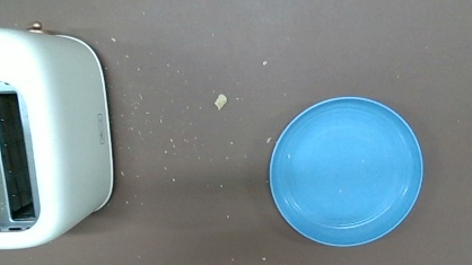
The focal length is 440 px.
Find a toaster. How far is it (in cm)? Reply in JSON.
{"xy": [32, 82], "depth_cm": 41.5}
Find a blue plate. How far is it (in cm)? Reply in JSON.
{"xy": [346, 165], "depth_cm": 58.4}
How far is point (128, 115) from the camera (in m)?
0.580
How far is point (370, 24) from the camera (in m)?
0.554
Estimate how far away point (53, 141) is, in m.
0.430
